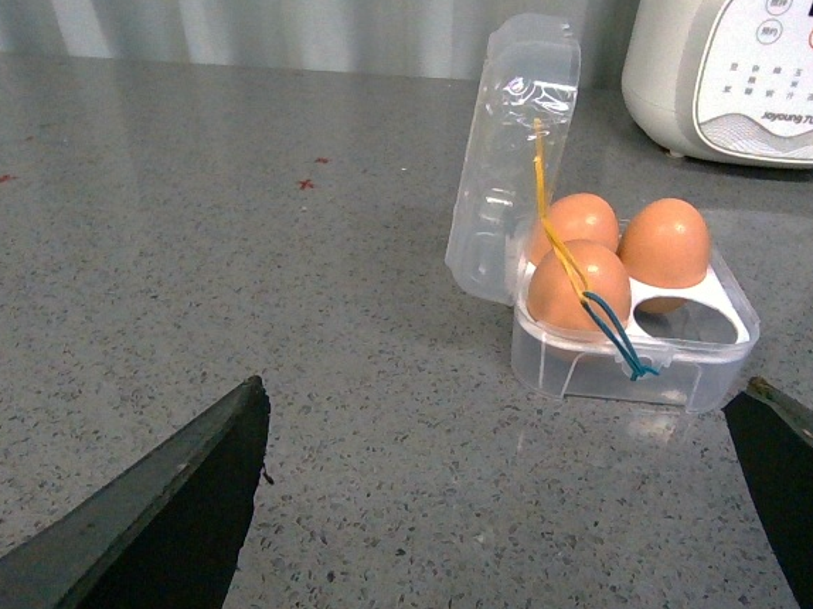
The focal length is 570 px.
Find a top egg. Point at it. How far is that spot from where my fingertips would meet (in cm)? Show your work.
Where the fingertips would meet: at (497, 398), depth ≈ 10.2 cm
Top egg: at (664, 248), depth ≈ 24.9 cm
Forward = object depth - fingertip depth = 24.9 - 10.2 = 14.7 cm
Right of the fingertips ≈ 8.7 cm
Down from the fingertips ≈ -3.5 cm
Total distance = √(forward² + right² + down²) = √(14.7² + 8.7² + (-3.5)²) = 17.4 cm
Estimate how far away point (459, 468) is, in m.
0.203
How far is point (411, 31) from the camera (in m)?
0.667
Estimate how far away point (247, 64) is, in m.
0.694
